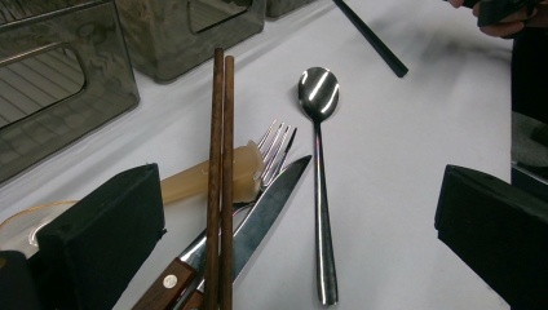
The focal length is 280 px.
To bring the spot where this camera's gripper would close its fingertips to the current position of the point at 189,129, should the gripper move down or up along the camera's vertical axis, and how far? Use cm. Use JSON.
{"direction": "up", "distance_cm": 2.6}

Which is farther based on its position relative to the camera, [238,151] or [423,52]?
[423,52]

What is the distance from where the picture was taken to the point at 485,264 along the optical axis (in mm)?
72

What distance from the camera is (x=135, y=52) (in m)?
0.223

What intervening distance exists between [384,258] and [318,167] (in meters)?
0.069

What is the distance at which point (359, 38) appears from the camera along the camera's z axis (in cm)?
33.8

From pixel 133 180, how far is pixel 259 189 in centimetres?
10.3

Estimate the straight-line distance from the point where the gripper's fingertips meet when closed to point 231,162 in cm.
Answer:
5.4

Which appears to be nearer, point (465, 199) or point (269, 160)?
point (465, 199)

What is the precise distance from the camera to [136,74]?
0.767 feet

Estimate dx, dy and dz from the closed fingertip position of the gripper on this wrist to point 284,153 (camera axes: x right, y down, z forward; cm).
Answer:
(-0.2, -0.9, 7.8)

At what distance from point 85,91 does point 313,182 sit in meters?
0.151

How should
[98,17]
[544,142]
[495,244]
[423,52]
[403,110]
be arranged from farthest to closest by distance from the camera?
[544,142] > [423,52] > [403,110] > [98,17] > [495,244]

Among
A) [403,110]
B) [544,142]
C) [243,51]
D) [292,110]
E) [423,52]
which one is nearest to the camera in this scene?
[292,110]

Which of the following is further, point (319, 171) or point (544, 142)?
point (544, 142)

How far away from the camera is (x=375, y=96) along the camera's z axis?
0.262 m

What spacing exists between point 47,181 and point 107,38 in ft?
0.297

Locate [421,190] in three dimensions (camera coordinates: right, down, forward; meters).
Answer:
(0.102, 0.024, 0.193)

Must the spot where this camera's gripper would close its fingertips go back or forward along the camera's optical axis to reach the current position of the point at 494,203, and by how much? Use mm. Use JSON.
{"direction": "back", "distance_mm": 46}

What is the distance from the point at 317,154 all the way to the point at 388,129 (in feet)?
0.241

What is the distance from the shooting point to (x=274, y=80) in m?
0.255

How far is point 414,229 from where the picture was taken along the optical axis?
172mm

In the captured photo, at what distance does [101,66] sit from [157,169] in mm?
127

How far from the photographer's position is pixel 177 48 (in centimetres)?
22.0

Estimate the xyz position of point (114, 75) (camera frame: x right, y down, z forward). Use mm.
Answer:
(-103, -51, 180)

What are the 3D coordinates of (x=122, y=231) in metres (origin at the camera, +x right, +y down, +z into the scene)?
(-0.036, 0.018, 0.066)

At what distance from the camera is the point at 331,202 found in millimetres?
177
